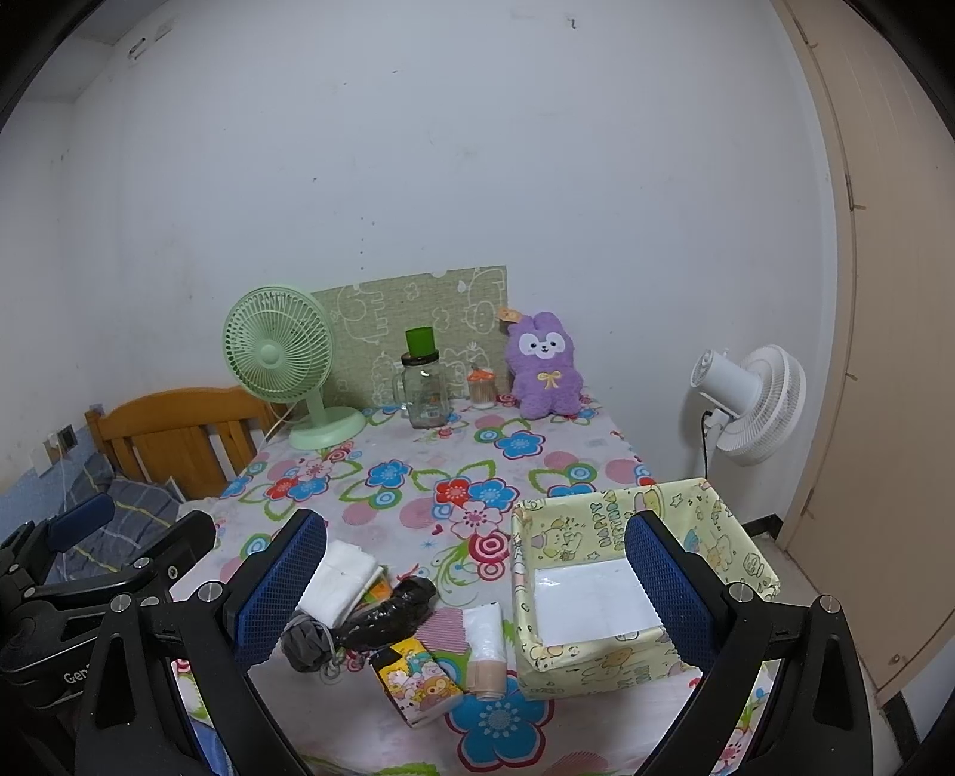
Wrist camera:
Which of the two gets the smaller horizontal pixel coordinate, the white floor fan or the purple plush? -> the purple plush
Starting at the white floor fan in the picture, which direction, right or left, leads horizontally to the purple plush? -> left
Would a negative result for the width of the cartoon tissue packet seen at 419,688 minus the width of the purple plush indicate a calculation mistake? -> no
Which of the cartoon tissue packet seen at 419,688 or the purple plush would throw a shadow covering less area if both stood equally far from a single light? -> the cartoon tissue packet
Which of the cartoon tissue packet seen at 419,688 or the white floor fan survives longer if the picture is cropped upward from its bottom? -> the white floor fan
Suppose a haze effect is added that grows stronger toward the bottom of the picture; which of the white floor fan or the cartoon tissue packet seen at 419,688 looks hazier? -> the cartoon tissue packet
